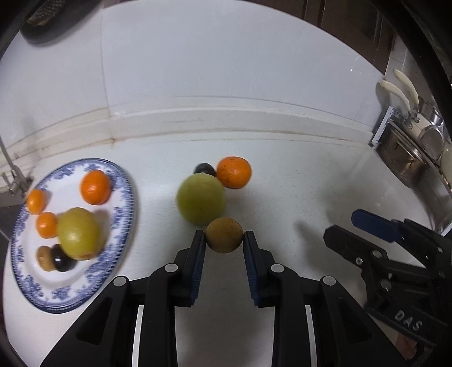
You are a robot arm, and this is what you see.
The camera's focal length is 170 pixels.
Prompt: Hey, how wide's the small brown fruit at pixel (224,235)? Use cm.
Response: 2.7 centimetres

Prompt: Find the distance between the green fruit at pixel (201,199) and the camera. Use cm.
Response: 15.0 centimetres

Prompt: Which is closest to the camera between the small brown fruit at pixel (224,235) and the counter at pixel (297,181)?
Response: The small brown fruit

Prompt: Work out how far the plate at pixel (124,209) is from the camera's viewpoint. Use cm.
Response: 15.9 centimetres

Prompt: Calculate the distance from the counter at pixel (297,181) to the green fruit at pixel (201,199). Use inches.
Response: 6.2 inches

